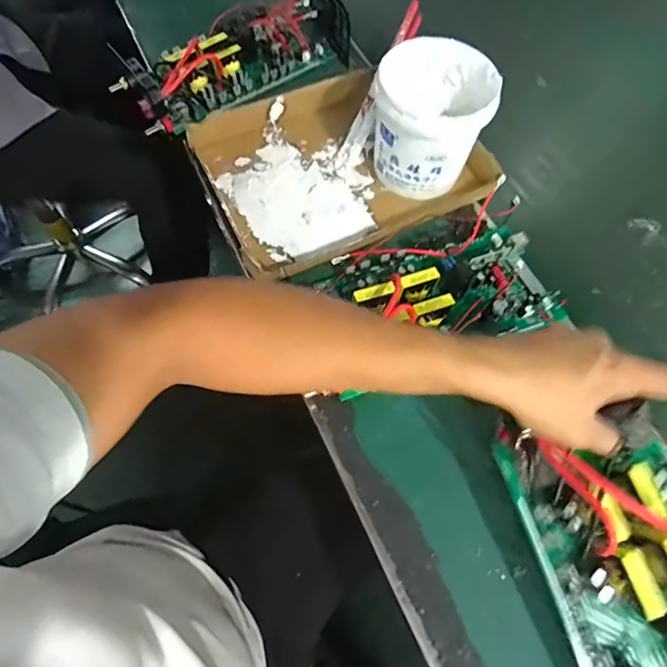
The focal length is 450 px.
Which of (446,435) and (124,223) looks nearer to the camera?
(446,435)

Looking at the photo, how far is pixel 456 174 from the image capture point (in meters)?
0.53

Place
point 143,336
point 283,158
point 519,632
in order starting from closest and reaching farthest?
point 143,336, point 519,632, point 283,158

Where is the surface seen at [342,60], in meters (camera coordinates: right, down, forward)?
(0.013, -0.391, 0.640)

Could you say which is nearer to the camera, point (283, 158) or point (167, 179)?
point (283, 158)

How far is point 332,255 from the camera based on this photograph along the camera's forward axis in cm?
48.3

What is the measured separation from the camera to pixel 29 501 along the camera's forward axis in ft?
0.66

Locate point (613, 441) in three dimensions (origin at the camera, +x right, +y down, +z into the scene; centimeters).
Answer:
(19.3, 7.4, 30.8)

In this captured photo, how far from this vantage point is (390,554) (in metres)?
0.38

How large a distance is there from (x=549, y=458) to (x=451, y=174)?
33.2 centimetres

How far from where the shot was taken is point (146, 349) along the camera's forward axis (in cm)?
27.3

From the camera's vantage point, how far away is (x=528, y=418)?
0.952 feet

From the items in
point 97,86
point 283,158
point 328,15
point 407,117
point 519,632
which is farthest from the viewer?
point 97,86

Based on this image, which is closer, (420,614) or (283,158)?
(420,614)

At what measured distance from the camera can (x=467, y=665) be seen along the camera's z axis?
34.8 centimetres

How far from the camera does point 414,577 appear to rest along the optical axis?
0.37 metres

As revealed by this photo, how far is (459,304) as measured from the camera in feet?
1.58

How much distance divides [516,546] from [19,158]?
966mm

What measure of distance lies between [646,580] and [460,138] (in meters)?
0.41

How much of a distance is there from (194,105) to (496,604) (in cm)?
64.0

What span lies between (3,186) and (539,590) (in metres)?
1.05

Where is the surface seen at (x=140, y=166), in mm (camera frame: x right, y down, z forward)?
(-407, -352, 944)
